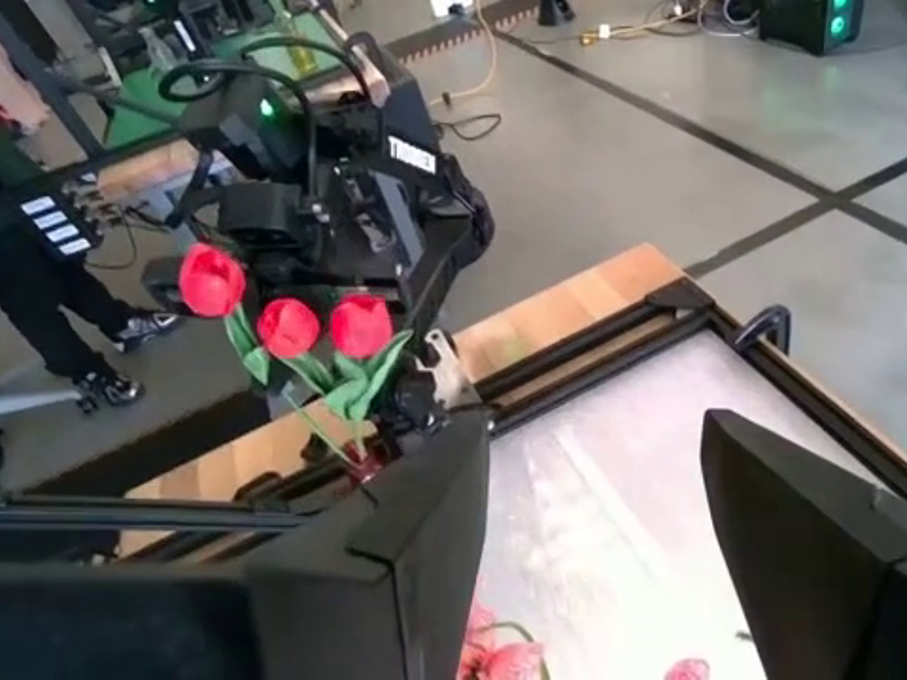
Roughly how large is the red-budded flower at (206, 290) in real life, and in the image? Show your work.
Physical span ~ 3.8 cm
Opposite edges: (196, 311), (225, 254)
Span in pixels = sqrt((225 - 196)**2 + (311 - 254)**2) = 64 px
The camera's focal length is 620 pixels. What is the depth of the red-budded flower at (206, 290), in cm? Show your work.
Depth = focal length * physical span / span in pixels = 620 * 3.8 / 64 = 36.8 cm
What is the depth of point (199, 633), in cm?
3.5
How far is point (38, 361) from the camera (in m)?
2.36
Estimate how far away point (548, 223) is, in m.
2.46
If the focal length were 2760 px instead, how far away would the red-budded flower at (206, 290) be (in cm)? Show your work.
Depth = focal length * physical span / span in pixels = 2760 * 3.8 / 64 = 163.9 cm
